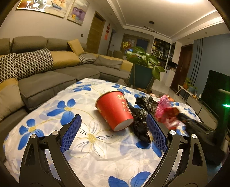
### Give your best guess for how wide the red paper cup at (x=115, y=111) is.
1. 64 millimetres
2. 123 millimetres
1

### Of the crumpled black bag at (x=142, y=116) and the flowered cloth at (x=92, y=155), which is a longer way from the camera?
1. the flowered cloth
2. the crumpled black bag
2

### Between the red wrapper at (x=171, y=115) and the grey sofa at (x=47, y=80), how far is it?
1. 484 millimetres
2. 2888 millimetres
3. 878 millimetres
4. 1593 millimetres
3

